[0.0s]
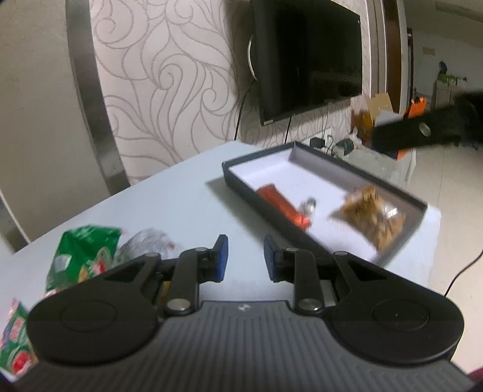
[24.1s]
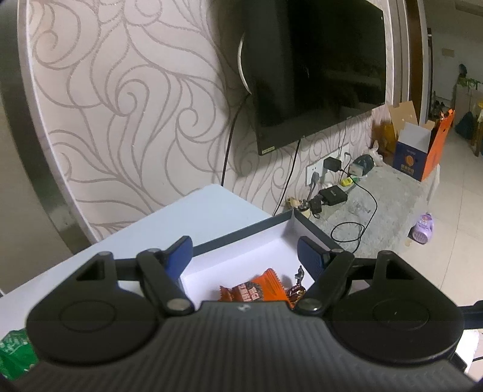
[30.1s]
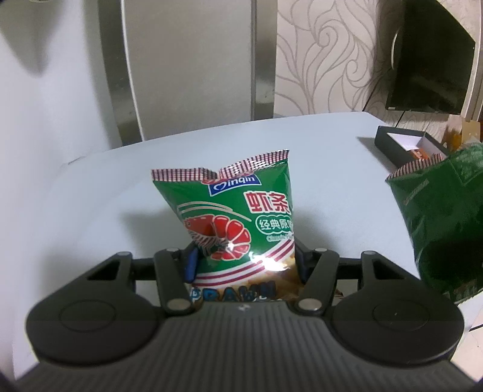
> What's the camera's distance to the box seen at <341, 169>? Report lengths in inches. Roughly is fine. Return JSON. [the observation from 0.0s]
{"estimate_in": 14}
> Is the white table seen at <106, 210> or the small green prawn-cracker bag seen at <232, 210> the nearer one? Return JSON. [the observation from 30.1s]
{"estimate": "small green prawn-cracker bag"}
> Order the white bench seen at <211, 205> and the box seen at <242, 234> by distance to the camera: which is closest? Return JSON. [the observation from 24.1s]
{"estimate": "box"}
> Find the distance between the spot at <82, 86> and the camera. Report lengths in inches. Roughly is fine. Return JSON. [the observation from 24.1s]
{"estimate_in": 12}
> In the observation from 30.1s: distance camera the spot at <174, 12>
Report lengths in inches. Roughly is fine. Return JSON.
{"estimate_in": 13}
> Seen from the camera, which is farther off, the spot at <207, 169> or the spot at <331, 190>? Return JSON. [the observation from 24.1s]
{"estimate": "spot at <331, 190>"}
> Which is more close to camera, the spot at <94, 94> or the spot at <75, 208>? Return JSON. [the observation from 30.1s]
{"estimate": "spot at <75, 208>"}
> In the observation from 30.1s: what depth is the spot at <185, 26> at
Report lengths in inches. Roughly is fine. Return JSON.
{"estimate_in": 14}
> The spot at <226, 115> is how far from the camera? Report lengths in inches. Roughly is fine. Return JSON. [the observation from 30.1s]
{"estimate_in": 20}
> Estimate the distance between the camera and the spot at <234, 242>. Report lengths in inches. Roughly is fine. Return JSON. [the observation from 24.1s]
{"estimate_in": 11}
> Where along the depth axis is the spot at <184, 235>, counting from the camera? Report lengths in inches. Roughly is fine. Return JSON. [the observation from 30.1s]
{"estimate_in": 9}
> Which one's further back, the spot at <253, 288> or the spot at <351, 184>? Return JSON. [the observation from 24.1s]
{"estimate": "spot at <351, 184>"}
